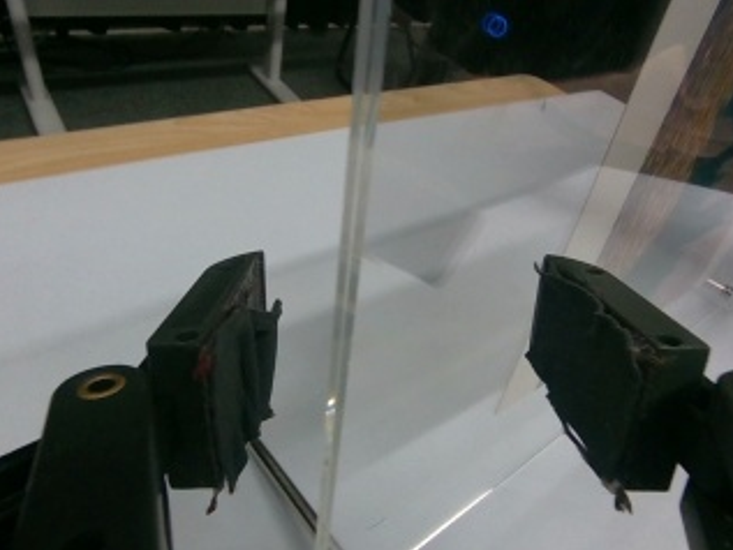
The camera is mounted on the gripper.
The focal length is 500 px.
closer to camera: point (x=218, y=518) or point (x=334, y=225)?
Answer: point (x=218, y=518)
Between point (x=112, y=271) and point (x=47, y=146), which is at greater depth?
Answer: point (x=47, y=146)
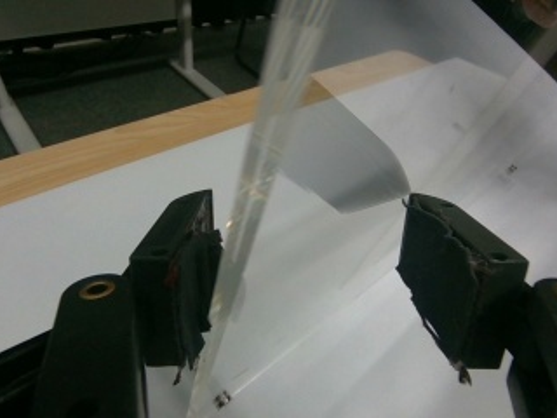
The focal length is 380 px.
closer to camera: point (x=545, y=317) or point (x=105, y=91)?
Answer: point (x=545, y=317)
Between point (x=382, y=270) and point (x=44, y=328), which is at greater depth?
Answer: point (x=382, y=270)
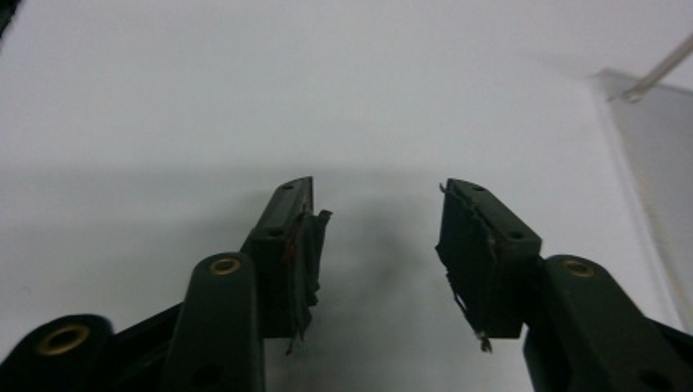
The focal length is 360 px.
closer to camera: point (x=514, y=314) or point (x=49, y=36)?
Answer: point (x=514, y=314)
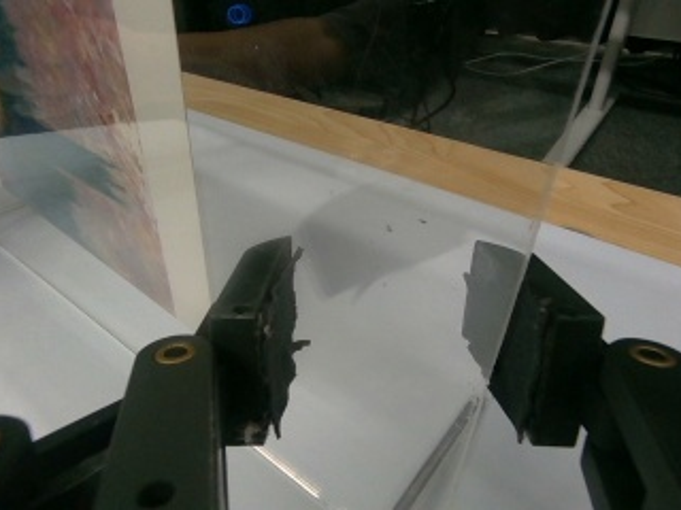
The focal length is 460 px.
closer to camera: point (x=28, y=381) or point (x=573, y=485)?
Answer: point (x=573, y=485)
